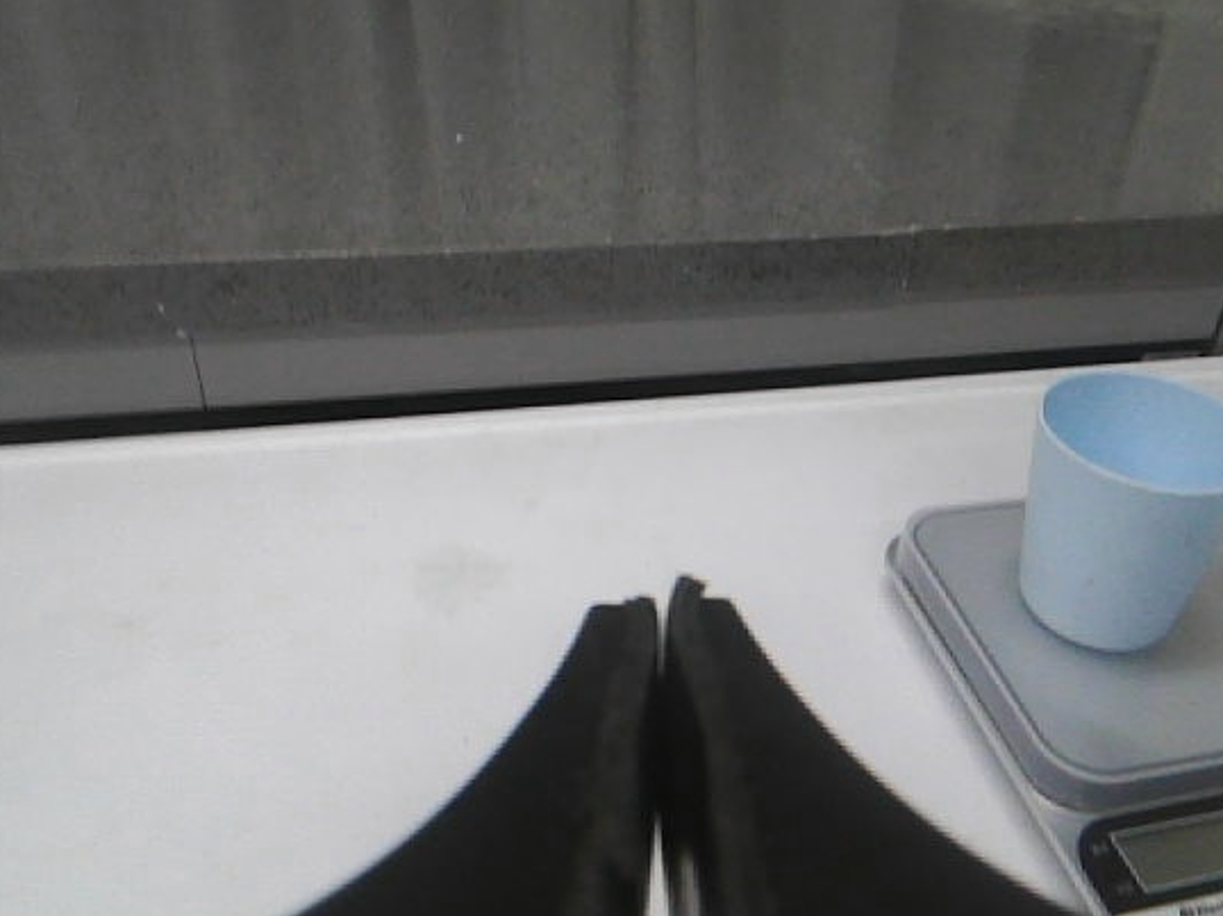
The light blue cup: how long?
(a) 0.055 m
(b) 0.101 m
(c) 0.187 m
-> (b)
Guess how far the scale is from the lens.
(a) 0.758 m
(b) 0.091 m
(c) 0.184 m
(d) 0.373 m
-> (d)
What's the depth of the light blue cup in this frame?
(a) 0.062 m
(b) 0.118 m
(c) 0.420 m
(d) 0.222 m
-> (c)
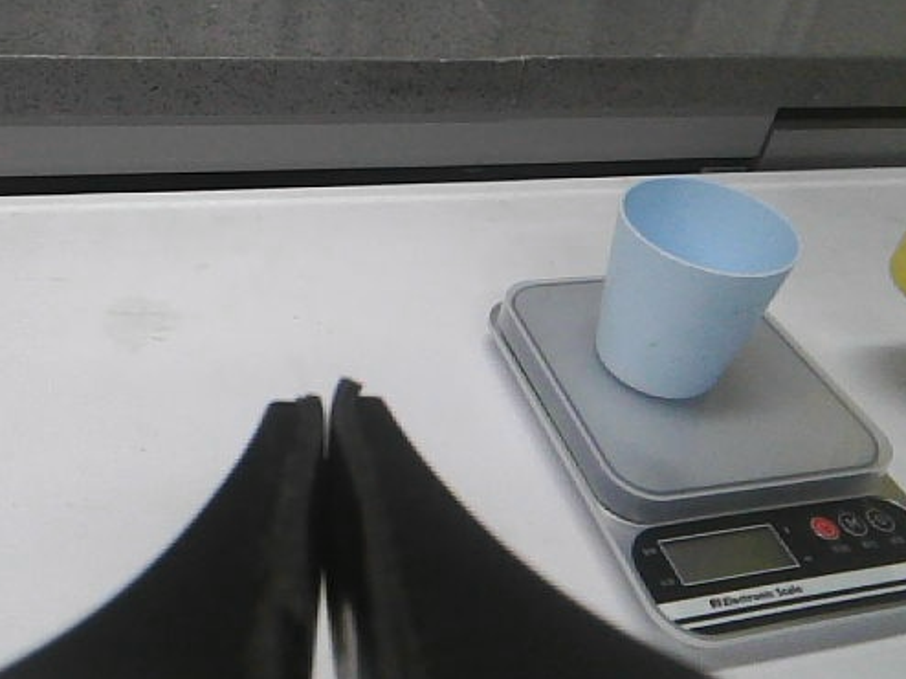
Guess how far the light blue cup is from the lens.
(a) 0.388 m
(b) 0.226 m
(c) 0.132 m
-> (a)
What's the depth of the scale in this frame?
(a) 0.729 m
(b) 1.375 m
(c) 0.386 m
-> (c)
